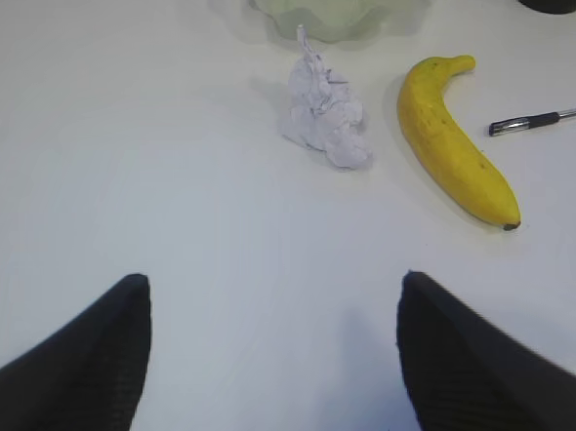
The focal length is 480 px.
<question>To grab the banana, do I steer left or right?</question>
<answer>right</answer>
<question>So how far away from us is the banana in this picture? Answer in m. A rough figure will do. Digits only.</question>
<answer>0.39</answer>
